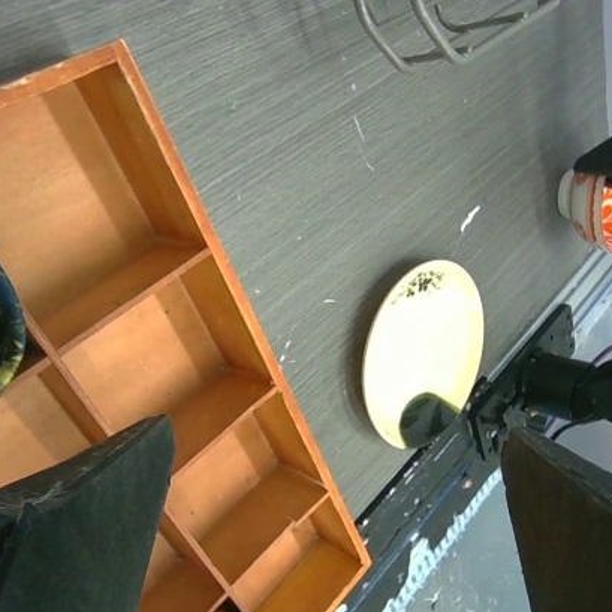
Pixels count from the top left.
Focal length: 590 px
> from the fingertips, is the cream plate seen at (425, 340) under 0.2 metres away
Nope.
> What distance along the pointing axis separates the jaws from the orange-brown wooden compartment tray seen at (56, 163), in metres? Digits only.
0.146
> How far sideways must you move the gripper to be aligned with the orange-brown wooden compartment tray, in metres?
left by 0.125
